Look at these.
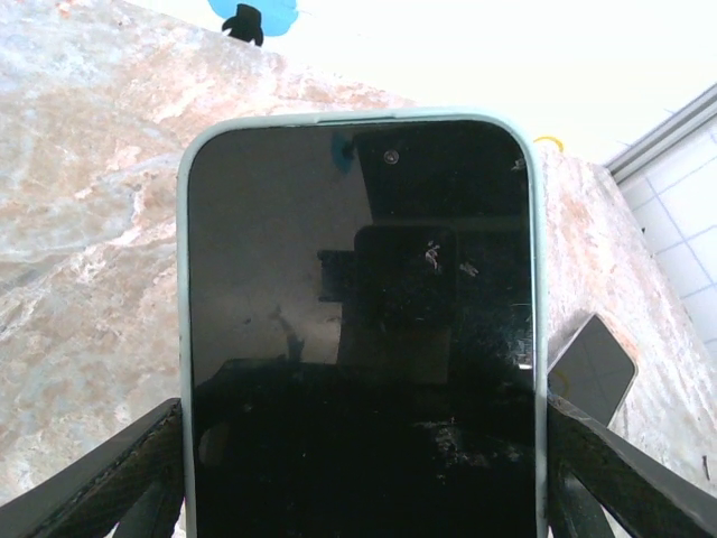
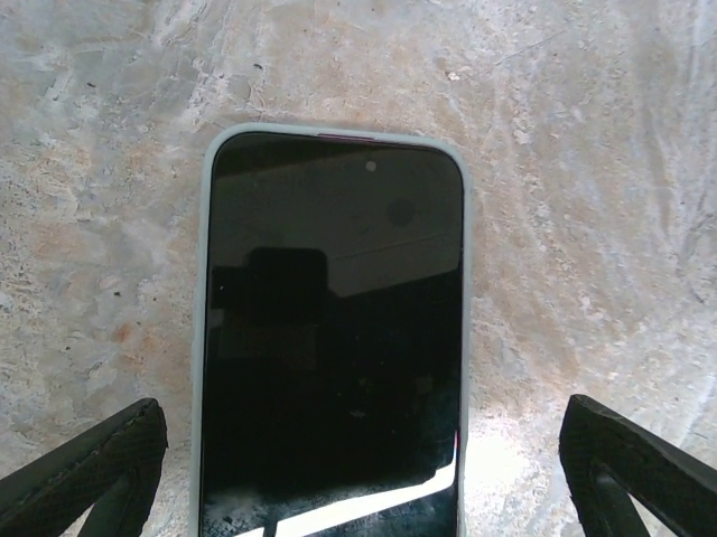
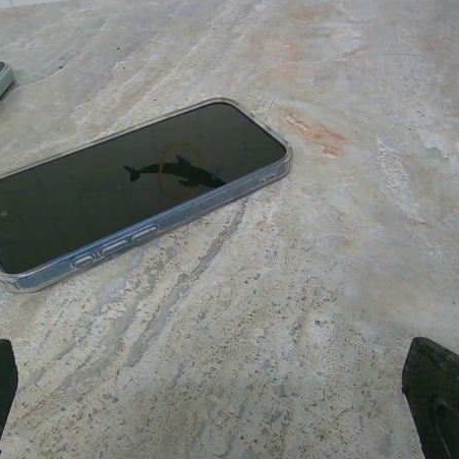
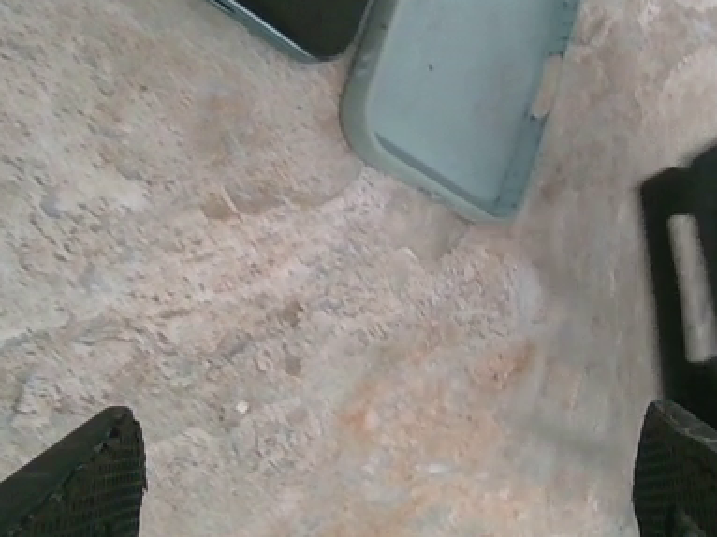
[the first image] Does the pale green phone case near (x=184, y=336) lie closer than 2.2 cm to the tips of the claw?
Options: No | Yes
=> No
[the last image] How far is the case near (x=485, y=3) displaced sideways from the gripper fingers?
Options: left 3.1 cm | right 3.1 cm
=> right 3.1 cm
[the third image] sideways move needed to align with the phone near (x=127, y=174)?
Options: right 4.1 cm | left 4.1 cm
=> left 4.1 cm
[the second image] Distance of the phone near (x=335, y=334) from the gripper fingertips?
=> 2.7 cm
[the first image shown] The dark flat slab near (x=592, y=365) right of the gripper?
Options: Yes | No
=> Yes
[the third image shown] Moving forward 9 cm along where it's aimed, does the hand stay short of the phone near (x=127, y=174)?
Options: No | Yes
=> Yes
